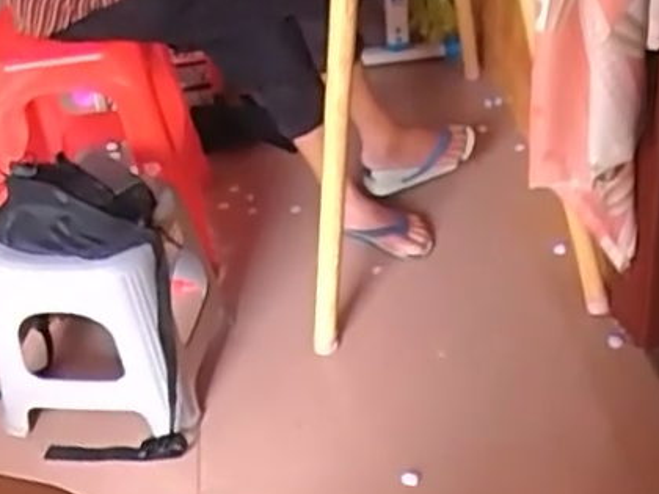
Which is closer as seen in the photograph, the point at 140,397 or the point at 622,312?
the point at 140,397

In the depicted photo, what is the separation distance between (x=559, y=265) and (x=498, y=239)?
0.433ft

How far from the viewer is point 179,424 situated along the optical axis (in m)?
1.438

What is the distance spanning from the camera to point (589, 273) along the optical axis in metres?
1.633

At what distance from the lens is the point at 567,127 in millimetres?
1332

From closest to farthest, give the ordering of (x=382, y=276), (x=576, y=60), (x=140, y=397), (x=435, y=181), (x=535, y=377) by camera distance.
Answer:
(x=576, y=60) → (x=140, y=397) → (x=535, y=377) → (x=382, y=276) → (x=435, y=181)

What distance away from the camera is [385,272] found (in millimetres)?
1735

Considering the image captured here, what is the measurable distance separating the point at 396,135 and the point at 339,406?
0.583 metres

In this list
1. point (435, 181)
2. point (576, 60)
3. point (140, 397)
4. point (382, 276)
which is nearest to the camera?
point (576, 60)

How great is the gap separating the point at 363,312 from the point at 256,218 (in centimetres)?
34.5

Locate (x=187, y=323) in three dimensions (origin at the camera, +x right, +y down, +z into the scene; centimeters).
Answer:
(-24.8, 13.4, 169.1)

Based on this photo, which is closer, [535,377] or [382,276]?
[535,377]

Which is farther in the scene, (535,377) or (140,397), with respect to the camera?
(535,377)

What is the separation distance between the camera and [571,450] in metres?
1.433

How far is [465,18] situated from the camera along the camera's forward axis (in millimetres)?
2428

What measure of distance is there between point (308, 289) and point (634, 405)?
55.3cm

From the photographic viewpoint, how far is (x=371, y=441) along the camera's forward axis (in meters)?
1.502

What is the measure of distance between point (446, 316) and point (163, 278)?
1.707 feet

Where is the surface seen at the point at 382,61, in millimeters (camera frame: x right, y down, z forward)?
(132, -464, 2379)

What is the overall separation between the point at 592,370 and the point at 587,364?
0.016 metres

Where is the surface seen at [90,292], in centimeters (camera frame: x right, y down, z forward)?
(-33.0, 6.2, 133.1)

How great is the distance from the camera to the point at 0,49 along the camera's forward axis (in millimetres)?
1494

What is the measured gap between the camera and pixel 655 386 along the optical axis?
58.79 inches
